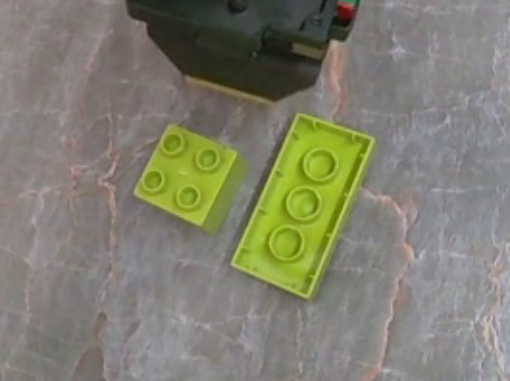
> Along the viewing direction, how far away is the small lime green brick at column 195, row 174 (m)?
0.291 metres
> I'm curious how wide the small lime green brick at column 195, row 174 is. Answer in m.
0.035 metres
